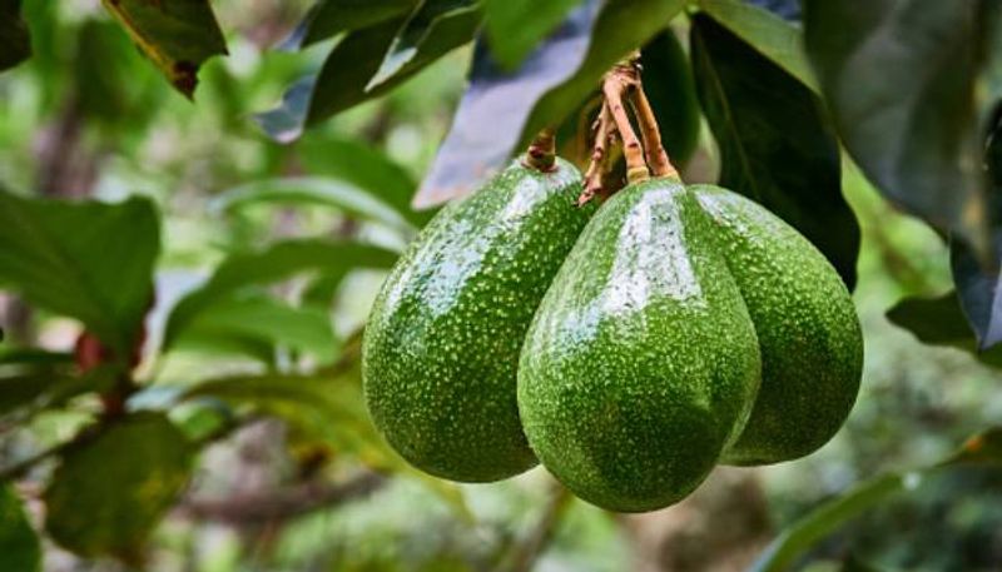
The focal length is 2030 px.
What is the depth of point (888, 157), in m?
0.556
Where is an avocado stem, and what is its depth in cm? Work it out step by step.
Pixel: (624, 123)
Edges: (614, 68), (638, 182)
Size in pixels = √((638 − 614)² + (182 − 68)²) = 116 px
Actual size ≈ 4.2 cm
Depth = focal length × actual size / size in pixels = 2030 × 4.2 / 116 = 73.5 cm
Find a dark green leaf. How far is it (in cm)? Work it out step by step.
Pixel: (774, 142)
Edges: (697, 16), (854, 282)
Size in pixels = √((854 − 697)² + (282 − 16)²) = 309 px
Actual size ≈ 12.9 cm
Depth = focal length × actual size / size in pixels = 2030 × 12.9 / 309 = 84.7 cm
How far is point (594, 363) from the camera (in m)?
0.678
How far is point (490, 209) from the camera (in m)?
0.748
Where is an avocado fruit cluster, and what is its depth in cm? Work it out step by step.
Pixel: (610, 341)
Edges: (366, 341), (858, 337)
Size in pixels = √((858 − 366)² + (341 − 337)²) = 492 px
Actual size ≈ 17.3 cm
Depth = focal length × actual size / size in pixels = 2030 × 17.3 / 492 = 71.4 cm
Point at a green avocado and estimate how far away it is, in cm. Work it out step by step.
Pixel: (639, 354)
Edges: (616, 510), (666, 179)
Size in pixels = √((666 − 616)² + (510 − 179)²) = 335 px
Actual size ≈ 11.2 cm
Depth = focal length × actual size / size in pixels = 2030 × 11.2 / 335 = 67.9 cm
